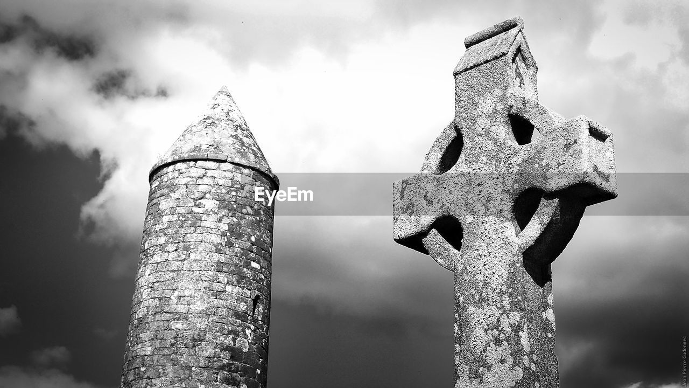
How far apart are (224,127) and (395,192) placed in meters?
7.27

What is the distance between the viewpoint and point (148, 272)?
32.6 feet

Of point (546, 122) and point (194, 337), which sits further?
point (194, 337)

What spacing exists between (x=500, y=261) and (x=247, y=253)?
701cm

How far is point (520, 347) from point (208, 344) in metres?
6.79

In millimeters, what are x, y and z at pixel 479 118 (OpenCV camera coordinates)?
(808, -451, 3975)

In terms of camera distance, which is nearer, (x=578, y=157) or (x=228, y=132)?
(x=578, y=157)

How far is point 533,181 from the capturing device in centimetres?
358

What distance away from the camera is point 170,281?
9695mm

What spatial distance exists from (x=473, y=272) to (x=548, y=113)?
0.97m

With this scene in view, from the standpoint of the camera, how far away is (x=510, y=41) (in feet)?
13.2

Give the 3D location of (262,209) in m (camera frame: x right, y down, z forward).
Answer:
(-1.32, 0.26, 10.77)

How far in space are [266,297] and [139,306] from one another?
1.89 m

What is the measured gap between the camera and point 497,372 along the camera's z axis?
3340mm

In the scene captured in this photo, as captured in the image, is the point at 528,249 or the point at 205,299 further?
the point at 205,299

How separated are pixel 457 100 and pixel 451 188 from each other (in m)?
0.60

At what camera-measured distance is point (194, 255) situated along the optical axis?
980 cm

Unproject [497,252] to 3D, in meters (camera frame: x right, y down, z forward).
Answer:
(0.83, 0.32, 3.59)

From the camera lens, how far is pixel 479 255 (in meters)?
3.66

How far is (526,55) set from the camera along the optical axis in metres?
4.13

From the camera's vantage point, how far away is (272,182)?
11.3 metres
